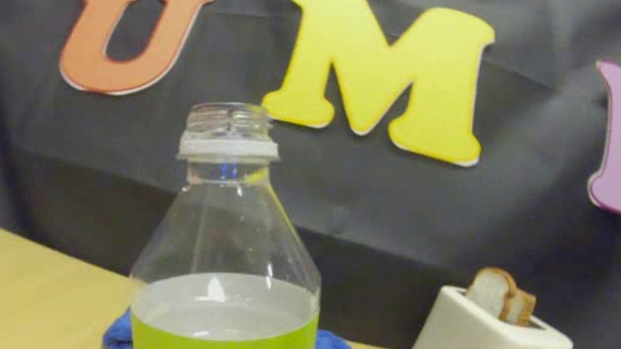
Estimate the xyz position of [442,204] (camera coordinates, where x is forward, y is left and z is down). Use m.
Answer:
(0.578, -0.209, 0.047)

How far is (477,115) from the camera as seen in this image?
0.595 m

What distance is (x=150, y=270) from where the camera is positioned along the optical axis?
0.099 meters

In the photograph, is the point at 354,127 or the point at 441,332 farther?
the point at 354,127

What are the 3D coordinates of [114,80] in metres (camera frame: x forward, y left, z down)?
(0.655, 0.364, -0.218)

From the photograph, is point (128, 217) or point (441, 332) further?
point (128, 217)

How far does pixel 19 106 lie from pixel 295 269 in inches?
33.60

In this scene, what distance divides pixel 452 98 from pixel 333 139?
8.59 inches

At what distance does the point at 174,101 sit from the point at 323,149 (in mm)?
279

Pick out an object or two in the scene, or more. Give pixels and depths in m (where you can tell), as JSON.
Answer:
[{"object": "bread slice", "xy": [500, 294], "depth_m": 0.423}, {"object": "water bottle", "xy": [224, 348]}]

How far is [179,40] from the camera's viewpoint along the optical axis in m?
0.663

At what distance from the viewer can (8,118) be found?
0.652m

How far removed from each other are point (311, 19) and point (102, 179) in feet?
1.651

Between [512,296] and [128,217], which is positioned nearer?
[512,296]

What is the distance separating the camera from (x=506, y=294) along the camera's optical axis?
41.6 cm

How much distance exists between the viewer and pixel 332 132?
24.18 inches

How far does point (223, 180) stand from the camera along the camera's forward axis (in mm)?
108

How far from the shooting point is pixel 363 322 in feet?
1.897
